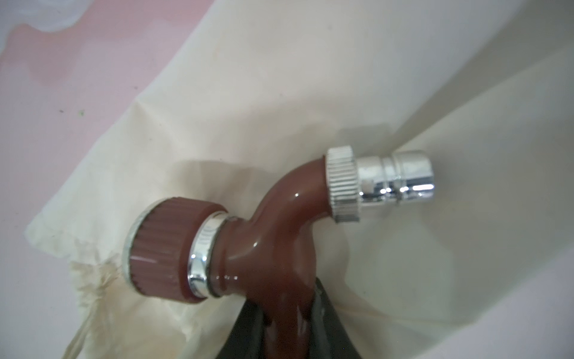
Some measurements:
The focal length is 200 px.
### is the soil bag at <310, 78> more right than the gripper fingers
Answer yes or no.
Yes

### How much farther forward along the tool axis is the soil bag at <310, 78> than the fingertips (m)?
Approx. 0.052 m

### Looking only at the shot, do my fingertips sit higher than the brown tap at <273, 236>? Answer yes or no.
No

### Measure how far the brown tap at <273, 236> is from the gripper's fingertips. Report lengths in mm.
Approx. 39 mm

